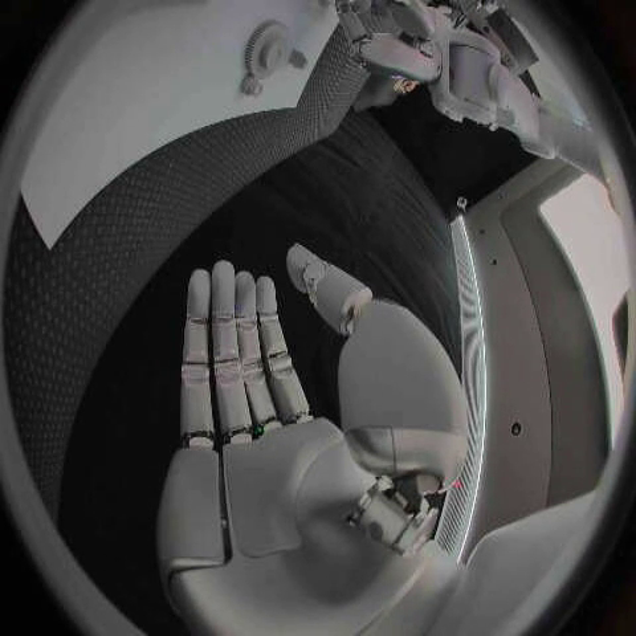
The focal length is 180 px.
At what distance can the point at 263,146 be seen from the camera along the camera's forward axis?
26.7 cm

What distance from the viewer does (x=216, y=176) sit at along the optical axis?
21.3 centimetres

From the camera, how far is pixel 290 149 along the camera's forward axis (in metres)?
0.376

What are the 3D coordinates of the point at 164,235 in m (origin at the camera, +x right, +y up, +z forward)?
(-0.198, 0.088, 0.181)

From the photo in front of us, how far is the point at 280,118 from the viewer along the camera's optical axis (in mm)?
244

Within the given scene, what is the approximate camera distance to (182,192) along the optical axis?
0.550 ft

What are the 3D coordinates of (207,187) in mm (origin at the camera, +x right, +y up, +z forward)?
(-155, 153, 209)

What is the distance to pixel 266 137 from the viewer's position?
0.255m

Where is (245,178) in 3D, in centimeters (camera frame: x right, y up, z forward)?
(-13.0, 21.7, 29.4)

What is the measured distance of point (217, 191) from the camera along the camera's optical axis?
0.241 m

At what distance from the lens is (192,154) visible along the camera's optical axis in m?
0.145

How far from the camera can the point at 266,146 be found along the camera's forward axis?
27.8 centimetres
